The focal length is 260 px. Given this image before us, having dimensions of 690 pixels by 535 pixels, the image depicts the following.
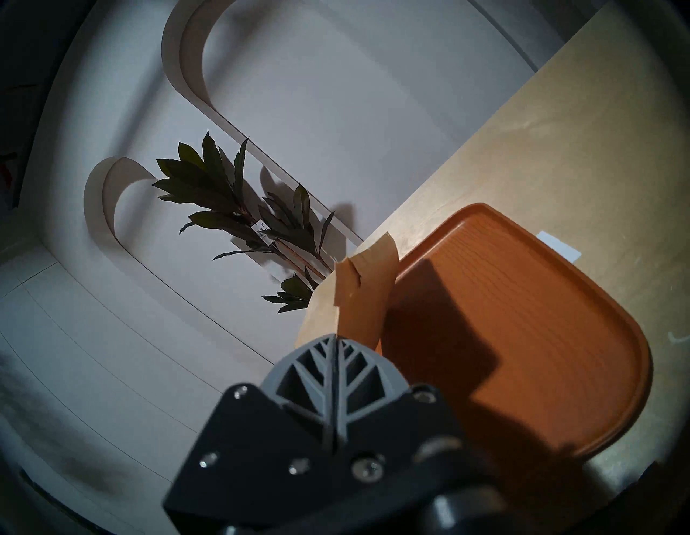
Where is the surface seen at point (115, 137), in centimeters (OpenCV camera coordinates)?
(-134.3, -76.5, 130.8)

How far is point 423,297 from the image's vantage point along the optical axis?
23.1cm

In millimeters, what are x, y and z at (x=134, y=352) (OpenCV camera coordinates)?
(-1486, 624, 1686)

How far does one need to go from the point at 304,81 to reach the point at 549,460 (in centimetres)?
165.7

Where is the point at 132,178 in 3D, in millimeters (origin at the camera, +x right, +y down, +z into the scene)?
(-1408, -589, 1576)

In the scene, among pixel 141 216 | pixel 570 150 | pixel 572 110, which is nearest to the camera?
pixel 570 150

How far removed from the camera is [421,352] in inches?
7.35

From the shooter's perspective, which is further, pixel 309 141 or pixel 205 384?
pixel 205 384

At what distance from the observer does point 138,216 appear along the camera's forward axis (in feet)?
5.507

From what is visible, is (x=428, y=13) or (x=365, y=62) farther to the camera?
(x=365, y=62)

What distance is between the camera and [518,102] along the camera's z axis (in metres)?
0.348

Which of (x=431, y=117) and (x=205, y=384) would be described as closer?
(x=431, y=117)

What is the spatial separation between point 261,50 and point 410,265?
1.606 meters

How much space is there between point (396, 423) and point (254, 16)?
1.861 m

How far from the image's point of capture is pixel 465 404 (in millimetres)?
131

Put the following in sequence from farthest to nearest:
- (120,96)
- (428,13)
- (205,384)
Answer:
(205,384), (120,96), (428,13)

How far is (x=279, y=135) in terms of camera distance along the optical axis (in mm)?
1445

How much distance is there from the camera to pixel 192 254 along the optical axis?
1.763m

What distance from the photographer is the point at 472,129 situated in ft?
3.951

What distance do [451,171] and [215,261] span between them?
172.6 cm

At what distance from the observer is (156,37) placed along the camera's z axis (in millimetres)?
1080

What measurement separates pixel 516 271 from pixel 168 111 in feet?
5.639

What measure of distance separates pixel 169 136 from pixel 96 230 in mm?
988
